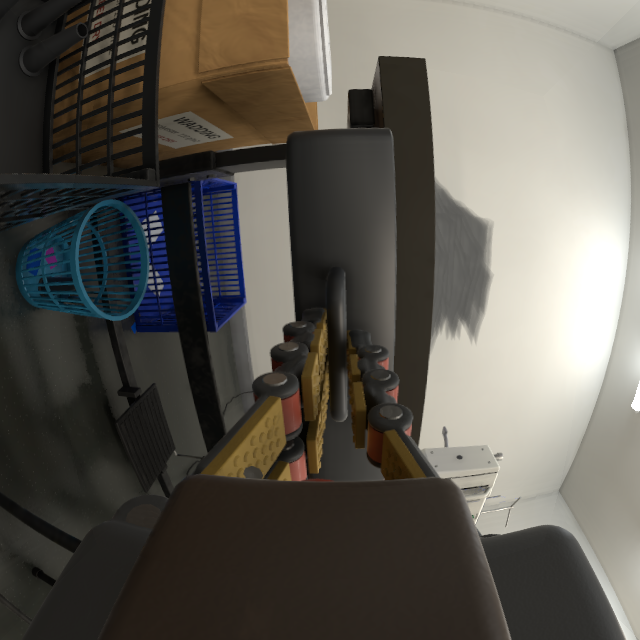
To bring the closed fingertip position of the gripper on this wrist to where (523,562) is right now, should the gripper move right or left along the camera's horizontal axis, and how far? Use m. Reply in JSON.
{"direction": "right", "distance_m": 0.022}

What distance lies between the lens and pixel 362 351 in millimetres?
151

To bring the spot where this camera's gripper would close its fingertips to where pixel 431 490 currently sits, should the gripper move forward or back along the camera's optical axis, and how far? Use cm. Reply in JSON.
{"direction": "back", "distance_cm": 13.9}

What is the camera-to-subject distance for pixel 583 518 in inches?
69.91

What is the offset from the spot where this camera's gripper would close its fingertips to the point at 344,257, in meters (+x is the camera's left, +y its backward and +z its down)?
(-0.005, -0.014, -0.055)

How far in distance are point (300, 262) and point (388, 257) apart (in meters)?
0.049

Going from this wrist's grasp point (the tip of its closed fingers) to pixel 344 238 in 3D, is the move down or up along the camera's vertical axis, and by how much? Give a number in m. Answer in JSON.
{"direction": "up", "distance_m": 0.065}

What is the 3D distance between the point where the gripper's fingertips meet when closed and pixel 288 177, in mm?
102

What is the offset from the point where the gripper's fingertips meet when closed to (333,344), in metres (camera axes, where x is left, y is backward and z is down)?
(0.002, 0.003, -0.008)

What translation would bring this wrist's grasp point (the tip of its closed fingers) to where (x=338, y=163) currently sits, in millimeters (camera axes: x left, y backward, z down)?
(-1, 3, -105)

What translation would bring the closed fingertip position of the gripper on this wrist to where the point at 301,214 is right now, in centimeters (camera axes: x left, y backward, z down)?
(1.9, -0.8, -7.8)

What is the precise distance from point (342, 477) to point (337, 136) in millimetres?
232

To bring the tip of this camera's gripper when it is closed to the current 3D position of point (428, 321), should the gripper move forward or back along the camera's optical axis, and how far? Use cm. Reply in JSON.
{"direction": "forward", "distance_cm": 10.8}

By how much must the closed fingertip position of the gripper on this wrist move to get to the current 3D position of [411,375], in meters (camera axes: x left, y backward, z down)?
(-0.075, -0.125, 0.031)

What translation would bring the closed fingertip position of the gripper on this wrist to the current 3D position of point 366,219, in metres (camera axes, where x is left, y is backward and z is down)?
(-0.017, -0.006, -0.075)

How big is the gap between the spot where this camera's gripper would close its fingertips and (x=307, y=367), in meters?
0.058

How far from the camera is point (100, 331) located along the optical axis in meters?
0.794

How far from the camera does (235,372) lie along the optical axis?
1972 mm

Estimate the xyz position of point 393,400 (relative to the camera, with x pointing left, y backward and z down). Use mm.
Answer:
(-28, -120, 30)
